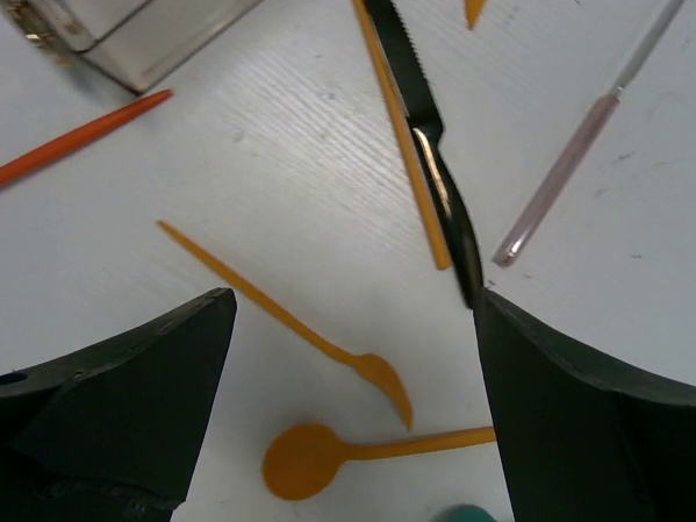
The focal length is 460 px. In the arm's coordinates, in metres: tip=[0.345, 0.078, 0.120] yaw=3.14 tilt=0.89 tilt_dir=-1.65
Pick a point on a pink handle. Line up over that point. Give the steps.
Pink handle: pixel (600, 114)
Spot straight below the gripper: (342, 279)
Gap right in the picture: about 0.151 m
Gap up in the picture: about 0.097 m
Picture right, in the arm's axes = (cos(yaw), sin(yaw)) = (cos(3.14), sin(3.14)) = (-1.000, 0.002)
Picture up, in the arm's axes = (-sin(yaw), cos(yaw)) = (-0.002, -1.000)
Move = gap right * picture right + gap up * picture up = 0.151 * (-1.000, 0.002) + 0.097 * (-0.002, -1.000) = (-0.151, -0.097) m
Goal = tip + move = (0.345, 0.078) + (-0.151, -0.097) = (0.194, -0.019) m
Length of the move = sqrt((-0.151)^2 + (-0.097)^2) = 0.179 m
Already lined up (within 0.02 m)? 0.179 >= 0.02, so no
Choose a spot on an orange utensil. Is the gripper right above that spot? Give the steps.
Orange utensil: pixel (84, 135)
Spot straight below the gripper: (342, 279)
Gap right in the picture: about -0.136 m
Gap up in the picture: about 0.076 m
Picture right, in the arm's axes = (cos(yaw), sin(yaw)) = (cos(3.14), sin(3.14)) = (-1.000, 0.002)
Picture up, in the arm's axes = (-sin(yaw), cos(yaw)) = (-0.002, -1.000)
Move = gap right * picture right + gap up * picture up = -0.136 * (-1.000, 0.002) + 0.076 * (-0.002, -1.000) = (0.136, -0.076) m
Goal = tip + move = (0.345, 0.078) + (0.136, -0.076) = (0.481, 0.002) m
Length of the move = sqrt(0.136^2 + (-0.076)^2) = 0.156 m
Lined up (within 0.02 m)? 0.156 >= 0.02, so no
